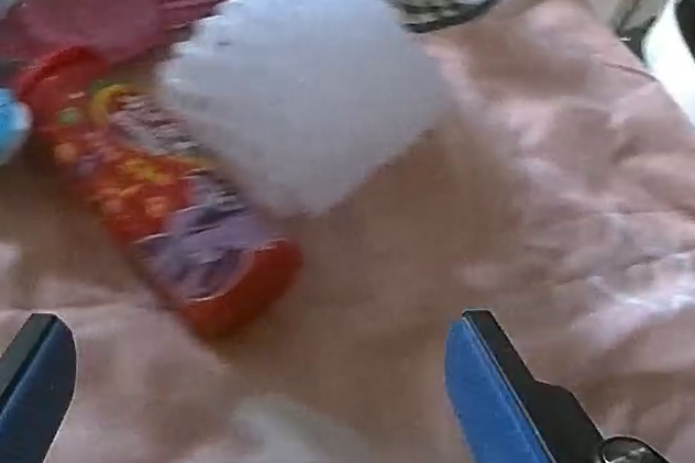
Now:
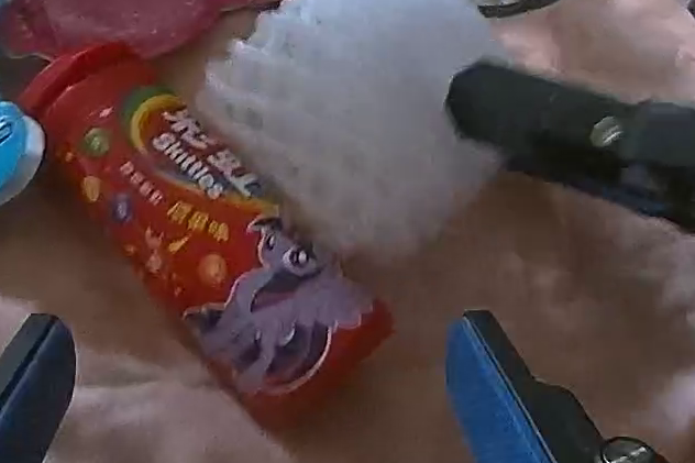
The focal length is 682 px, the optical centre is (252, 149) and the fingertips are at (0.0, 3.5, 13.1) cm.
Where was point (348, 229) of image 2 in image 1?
[267, 182]
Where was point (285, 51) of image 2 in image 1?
[222, 50]
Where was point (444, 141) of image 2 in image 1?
[361, 122]
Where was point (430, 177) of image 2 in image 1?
[346, 148]
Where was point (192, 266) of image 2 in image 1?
[140, 206]
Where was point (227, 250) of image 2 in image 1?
[168, 193]
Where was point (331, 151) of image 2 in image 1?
[260, 125]
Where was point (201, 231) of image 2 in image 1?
[148, 180]
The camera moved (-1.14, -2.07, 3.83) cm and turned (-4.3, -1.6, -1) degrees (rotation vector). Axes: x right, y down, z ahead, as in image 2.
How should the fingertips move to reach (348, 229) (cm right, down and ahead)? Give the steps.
In image 1: (267, 182)
Lens distortion: small
With the camera's turn undone = (267, 182) rotated by (4.3, 1.6, 1) degrees = (286, 131)
Parallax in y = 131 − 229 = -98 px
Pixels from centre = 131 − 149 = -18 px
Depth = (focal length × move down − pixels from centre × move ahead) / parallax = (682 × (-2.07) − (-18) × 3.83) / (-98) = (-1411.74 − (-68.94)) / (-98) = -1342.8 / (-98) = 13.7 cm
Right of the camera = (x − centre x) × depth / focal length = (348 − 252) × 13.7 / 682 = 1.9 cm
Down from the camera = (y − centre y) × depth / focal length = (229 − 149) × 13.7 / 682 = 1.6 cm
Offset = (right, down, depth) − fingertips = (1.9, 1.6, 13.7) − (0.0, 3.5, 13.1) = (1.9, -1.9, 0.6) cm
Between the fingers? maybe
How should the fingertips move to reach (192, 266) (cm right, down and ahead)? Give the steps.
In image 1: (140, 206)
Lens distortion: small
With the camera's turn undone = (140, 206) rotated by (4.3, 1.6, 1) degrees = (159, 153)
Parallax in y = 153 − 266 = -113 px
Pixels from centre = 153 − 149 = 4 px
Depth = (focal length × move down − pixels from centre × move ahead) / parallax = (682 × (-2.07) − 4 × 3.83) / (-113) = (-1411.74 − 15.32) / (-113) = -1427.06 / (-113) = 12.6 cm
Right of the camera = (x − centre x) × depth / focal length = (192 − 252) × 12.6 / 682 = -1.1 cm
Down from the camera = (y − centre y) × depth / focal length = (266 − 149) × 12.6 / 682 = 2.2 cm
Offset = (right, down, depth) − fingertips = (-1.1, 2.2, 12.6) − (0.0, 3.5, 13.1) = (-1.1, -1.3, -0.5) cm
Between the fingers? maybe
